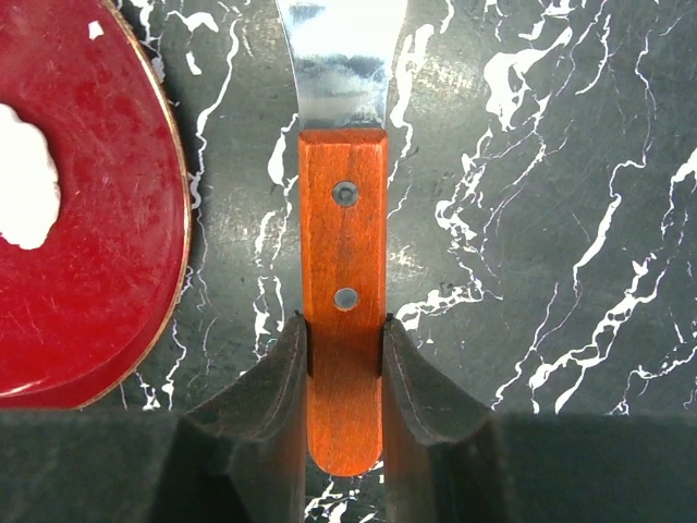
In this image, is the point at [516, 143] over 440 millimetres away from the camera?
no
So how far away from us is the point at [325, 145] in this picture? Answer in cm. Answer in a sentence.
From the viewpoint of this photo, the point at [325, 145] is 11.4 centimetres away.
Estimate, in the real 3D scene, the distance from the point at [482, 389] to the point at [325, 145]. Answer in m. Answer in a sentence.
A straight line from the point at [482, 389] to the point at [325, 145] would be 0.259 metres long.
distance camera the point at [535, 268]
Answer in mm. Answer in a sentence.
The point at [535, 268] is at a depth of 293 millimetres.
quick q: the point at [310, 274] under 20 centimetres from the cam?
yes
